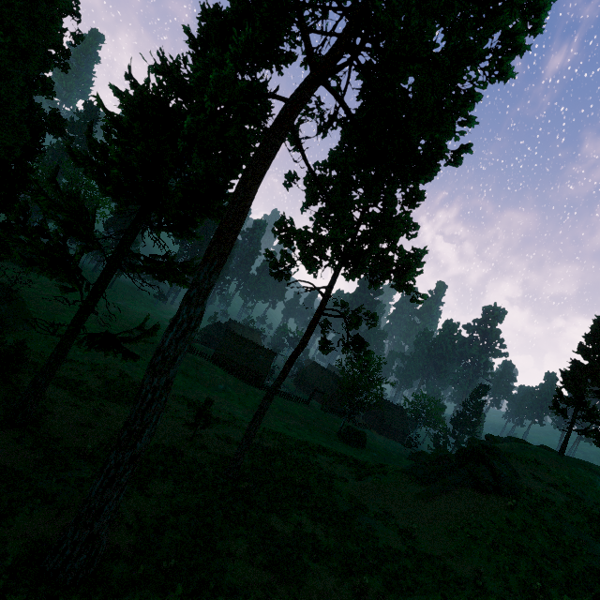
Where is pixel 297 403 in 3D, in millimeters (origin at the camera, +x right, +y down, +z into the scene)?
(-474, 20956, 60688)

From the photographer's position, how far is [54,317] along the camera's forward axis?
134 ft

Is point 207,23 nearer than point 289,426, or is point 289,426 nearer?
point 207,23

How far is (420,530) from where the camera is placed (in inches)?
768

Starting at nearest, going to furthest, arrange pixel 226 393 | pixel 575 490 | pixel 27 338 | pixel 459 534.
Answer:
1. pixel 459 534
2. pixel 575 490
3. pixel 27 338
4. pixel 226 393

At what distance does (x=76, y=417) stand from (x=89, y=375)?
9.56 meters

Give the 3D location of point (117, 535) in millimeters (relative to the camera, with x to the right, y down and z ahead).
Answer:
(-6900, 8922, 11352)

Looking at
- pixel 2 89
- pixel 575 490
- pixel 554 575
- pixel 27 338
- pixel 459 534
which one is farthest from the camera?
pixel 27 338

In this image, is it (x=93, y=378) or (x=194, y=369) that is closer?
(x=93, y=378)

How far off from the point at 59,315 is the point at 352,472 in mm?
43720

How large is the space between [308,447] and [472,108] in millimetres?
32633

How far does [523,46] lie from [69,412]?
3085 cm

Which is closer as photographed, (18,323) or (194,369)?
(18,323)

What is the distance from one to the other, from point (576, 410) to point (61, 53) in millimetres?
75189

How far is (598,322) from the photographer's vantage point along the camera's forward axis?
3322cm

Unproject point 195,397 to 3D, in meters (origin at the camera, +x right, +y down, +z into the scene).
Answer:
(-12.77, 11.97, 36.66)

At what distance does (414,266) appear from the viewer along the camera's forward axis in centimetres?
1808

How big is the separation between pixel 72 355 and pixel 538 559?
4200 centimetres

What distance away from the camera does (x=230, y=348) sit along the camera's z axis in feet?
216

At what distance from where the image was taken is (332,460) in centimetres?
3092

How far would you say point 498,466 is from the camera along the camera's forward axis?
2228 cm

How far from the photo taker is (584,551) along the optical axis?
55.8ft

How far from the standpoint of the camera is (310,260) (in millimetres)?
17062
